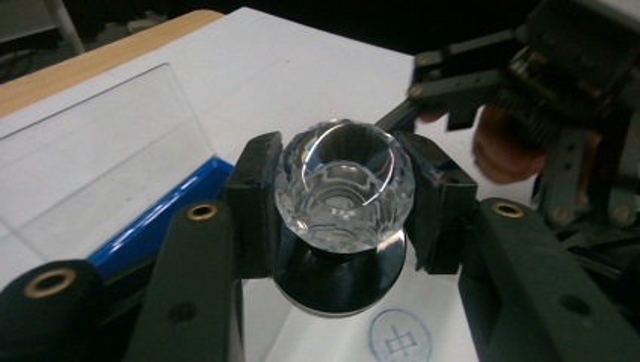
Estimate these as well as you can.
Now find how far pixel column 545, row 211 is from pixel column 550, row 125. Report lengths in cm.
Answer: Just about 5.0 cm.
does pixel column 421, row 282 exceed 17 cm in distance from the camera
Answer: Yes.
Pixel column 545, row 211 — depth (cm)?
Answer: Pixel column 545, row 211 sits about 14.7 cm away.
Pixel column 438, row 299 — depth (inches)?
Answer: 9.0 in, roughly.
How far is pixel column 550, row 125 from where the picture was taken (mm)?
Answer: Roughly 167 mm from the viewpoint.
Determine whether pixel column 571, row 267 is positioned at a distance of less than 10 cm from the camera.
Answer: Yes.
